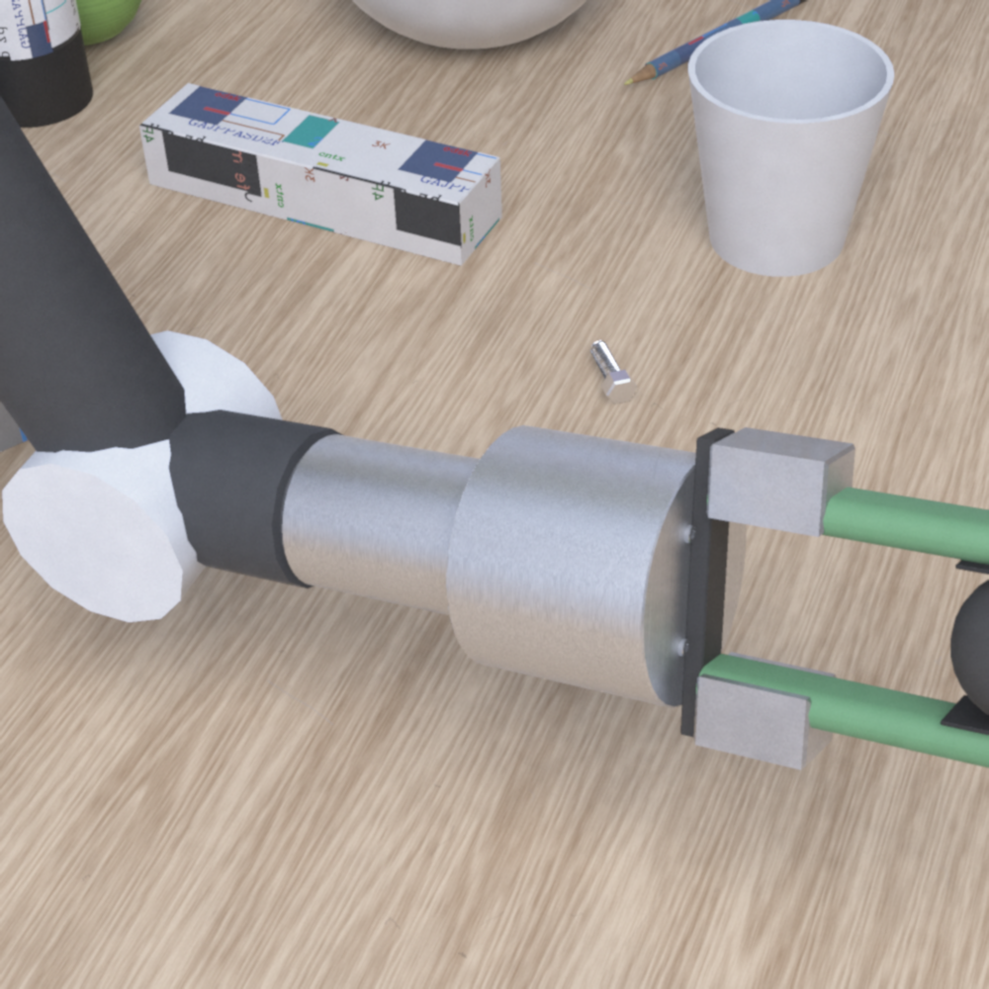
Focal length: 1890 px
For this image, determine the depth of the point at 129,444. Roughly is fine. The photo places the point at 129,444 at a depth of 60 centimeters.
What distance separates the cup at 783,165 from the camera? Roughly is fine. The camera's distance to the cup at 783,165 comes out to 82 centimeters.
What is the true 3D distance from the cup at 783,165 to the bolt at 612,374? Roughly is fine. A straight line from the cup at 783,165 to the bolt at 612,374 would be 12 centimeters long.
